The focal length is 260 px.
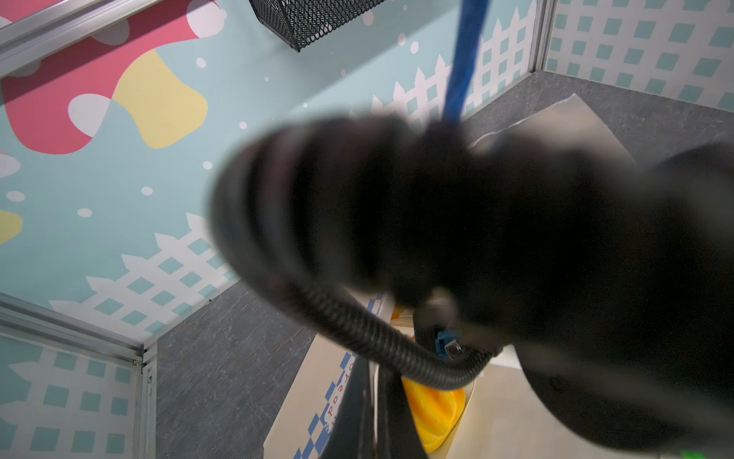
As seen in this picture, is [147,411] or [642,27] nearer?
[147,411]

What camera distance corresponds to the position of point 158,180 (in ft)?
1.42

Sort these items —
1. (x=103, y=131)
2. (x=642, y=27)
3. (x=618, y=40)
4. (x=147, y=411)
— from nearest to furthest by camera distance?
(x=103, y=131)
(x=147, y=411)
(x=642, y=27)
(x=618, y=40)

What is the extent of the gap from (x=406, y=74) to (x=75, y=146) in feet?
1.84

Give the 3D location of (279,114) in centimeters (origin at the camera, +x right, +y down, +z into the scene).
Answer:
(-15.8, -19.5, 47.2)

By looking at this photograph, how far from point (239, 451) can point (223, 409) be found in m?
0.07

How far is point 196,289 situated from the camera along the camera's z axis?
1.878ft

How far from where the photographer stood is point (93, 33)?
32.1cm

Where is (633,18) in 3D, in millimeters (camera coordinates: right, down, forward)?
(566, -419, 522)

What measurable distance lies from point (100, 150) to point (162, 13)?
0.20 metres

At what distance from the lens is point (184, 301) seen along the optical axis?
22.53 inches

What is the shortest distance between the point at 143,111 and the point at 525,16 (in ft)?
2.75

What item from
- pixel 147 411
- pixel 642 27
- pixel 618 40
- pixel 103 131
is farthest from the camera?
pixel 618 40

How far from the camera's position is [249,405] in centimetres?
40.8

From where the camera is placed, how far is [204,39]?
37.1 centimetres

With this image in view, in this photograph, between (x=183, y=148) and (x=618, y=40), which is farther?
(x=618, y=40)

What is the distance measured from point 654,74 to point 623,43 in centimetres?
9.4

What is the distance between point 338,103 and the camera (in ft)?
1.69

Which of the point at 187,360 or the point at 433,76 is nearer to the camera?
the point at 187,360

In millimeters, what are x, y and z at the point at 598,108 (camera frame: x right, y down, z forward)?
(510, -248, 549)

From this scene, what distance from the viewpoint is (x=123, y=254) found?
464mm

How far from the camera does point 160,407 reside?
0.45 m

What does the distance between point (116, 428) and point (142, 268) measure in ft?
0.84
